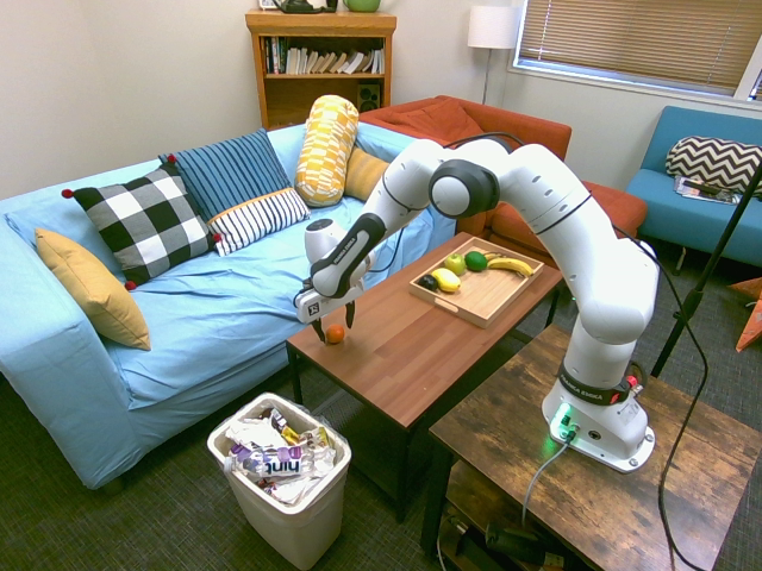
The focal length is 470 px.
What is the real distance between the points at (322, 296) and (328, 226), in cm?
19.8
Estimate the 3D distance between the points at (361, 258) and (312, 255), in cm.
19.4
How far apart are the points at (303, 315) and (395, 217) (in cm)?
40.6
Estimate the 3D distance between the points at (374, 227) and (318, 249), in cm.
22.8
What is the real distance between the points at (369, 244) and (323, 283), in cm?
15.5
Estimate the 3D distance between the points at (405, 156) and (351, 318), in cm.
56.0
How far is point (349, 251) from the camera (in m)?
0.997
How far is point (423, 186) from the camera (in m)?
0.898
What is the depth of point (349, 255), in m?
1.001
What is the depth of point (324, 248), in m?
1.131
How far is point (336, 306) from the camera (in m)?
1.264
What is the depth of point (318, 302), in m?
1.224
